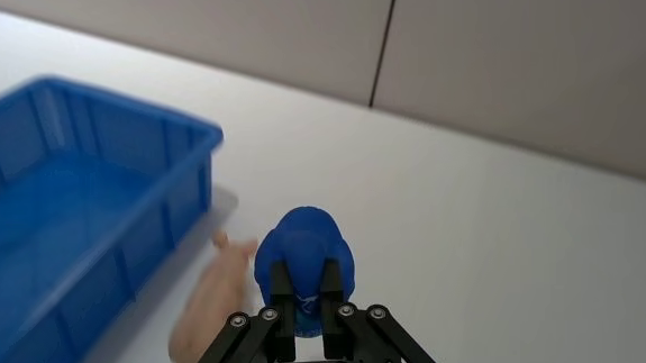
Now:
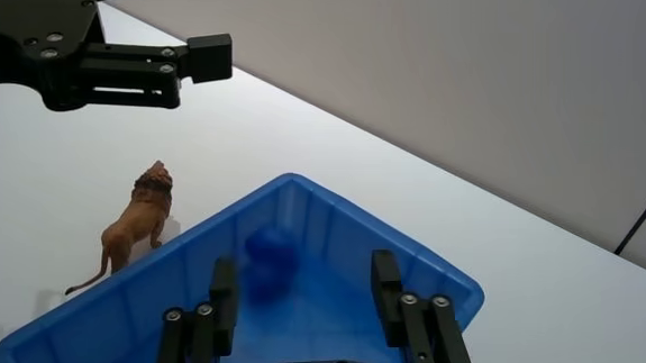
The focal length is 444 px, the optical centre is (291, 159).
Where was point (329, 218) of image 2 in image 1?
[89, 110]
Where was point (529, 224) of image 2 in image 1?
[298, 97]
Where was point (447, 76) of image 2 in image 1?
out of view
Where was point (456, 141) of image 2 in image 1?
[228, 41]
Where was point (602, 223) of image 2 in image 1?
[351, 82]
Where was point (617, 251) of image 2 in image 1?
[370, 102]
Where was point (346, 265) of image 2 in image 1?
[119, 153]
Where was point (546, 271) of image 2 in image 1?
[309, 128]
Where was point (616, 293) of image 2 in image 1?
[363, 132]
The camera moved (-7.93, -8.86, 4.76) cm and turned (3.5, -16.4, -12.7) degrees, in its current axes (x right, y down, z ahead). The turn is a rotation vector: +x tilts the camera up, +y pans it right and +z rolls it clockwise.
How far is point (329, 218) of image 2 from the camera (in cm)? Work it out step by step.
Match in image 1: (89, 110)
Lens distortion: small
Without the rotation = (89, 110) rotated by (-3.5, 16.4, 12.7) degrees = (239, 114)
Shift in y = 114 − 218 = -104 px
Pixels from centre = 114 − 159 = -45 px
Depth = (focal length × move down − pixels from centre × move ahead) ÷ shift = (444 × (-8.86) − (-45) × 4.76) ÷ (-104) = (-3933.84 − (-214.2)) ÷ (-104) = -3719.64 ÷ (-104) = 35.8 cm
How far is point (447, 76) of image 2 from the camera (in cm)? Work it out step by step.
Match in image 1: out of view, so can't triangulate
Depth by eye ≈ 48.6 cm
